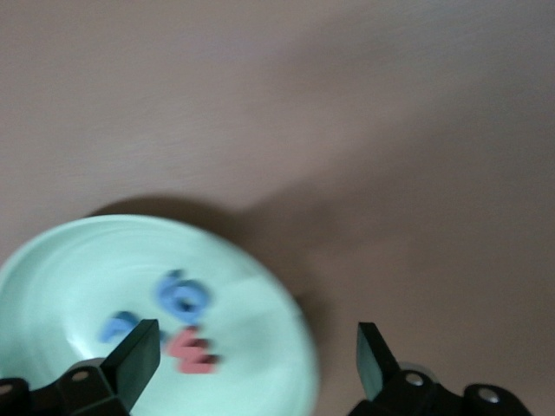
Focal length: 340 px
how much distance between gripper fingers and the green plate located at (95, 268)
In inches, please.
4.6in.
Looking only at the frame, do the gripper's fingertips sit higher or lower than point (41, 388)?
Higher.
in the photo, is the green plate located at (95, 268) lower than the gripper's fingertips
No.
